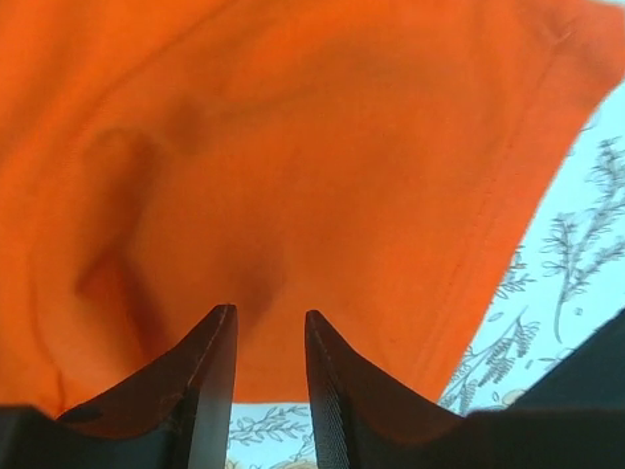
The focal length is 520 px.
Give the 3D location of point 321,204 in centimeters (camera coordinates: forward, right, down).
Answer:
(15.4, 0.2, -0.9)

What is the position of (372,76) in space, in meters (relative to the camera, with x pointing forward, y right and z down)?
(0.135, 0.015, -0.040)

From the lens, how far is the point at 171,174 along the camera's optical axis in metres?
0.140

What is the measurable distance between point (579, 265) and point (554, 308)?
20mm

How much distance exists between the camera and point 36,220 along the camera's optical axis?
0.137 meters

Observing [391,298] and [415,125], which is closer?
[415,125]

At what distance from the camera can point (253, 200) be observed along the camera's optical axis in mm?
149

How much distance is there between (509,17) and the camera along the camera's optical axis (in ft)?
0.438

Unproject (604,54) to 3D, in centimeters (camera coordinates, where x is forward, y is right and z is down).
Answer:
(14.3, 7.6, -4.7)

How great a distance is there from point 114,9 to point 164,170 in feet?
0.135

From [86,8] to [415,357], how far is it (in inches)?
6.08

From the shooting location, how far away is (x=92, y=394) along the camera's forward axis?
0.165m

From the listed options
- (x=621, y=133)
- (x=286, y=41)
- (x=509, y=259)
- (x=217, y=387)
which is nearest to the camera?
(x=217, y=387)

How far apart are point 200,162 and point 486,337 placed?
13.0 centimetres

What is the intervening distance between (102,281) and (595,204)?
0.516ft

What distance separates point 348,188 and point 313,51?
1.61 inches

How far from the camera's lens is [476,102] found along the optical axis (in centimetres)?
14.4

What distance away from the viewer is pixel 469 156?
154mm

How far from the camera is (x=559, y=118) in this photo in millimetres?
153

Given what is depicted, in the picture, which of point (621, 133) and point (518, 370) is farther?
point (518, 370)

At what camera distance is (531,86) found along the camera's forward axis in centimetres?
14.5

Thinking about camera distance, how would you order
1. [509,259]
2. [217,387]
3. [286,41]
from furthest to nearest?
[509,259], [286,41], [217,387]

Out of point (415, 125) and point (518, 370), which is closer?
point (415, 125)
